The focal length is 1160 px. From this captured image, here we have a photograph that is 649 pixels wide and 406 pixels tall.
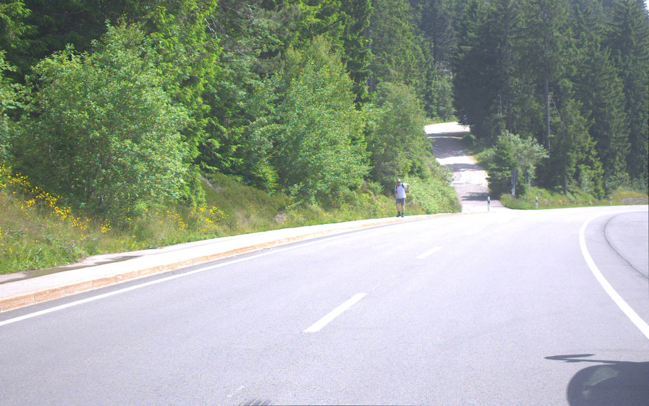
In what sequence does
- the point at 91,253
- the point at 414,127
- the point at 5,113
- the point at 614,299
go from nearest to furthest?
the point at 614,299 → the point at 91,253 → the point at 5,113 → the point at 414,127

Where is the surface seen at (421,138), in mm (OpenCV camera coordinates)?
(5681, -3432, 66497)

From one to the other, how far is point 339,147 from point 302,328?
35826 mm

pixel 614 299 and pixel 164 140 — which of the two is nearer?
pixel 614 299

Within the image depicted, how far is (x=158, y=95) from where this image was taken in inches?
1080

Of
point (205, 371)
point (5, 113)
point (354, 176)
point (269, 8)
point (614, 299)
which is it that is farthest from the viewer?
point (354, 176)

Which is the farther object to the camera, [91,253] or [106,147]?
[106,147]

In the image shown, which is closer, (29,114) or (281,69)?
(29,114)

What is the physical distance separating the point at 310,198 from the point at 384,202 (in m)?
10.3

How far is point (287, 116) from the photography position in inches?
1776

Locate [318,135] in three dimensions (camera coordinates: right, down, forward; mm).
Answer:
(-173, -2560, 47391)

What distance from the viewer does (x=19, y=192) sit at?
2399cm

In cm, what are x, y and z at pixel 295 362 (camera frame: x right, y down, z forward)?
(-22, 137, 973)

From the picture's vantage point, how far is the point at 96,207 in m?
26.2

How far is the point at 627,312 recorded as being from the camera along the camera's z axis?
13985mm

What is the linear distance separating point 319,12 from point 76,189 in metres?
28.9

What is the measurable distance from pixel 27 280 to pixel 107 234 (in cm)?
760

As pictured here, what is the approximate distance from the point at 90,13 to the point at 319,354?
2651 centimetres

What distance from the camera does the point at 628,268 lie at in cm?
2122

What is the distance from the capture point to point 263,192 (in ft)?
139

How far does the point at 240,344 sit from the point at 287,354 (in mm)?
789

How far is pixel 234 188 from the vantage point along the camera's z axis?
4098 centimetres

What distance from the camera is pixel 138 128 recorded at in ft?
86.3
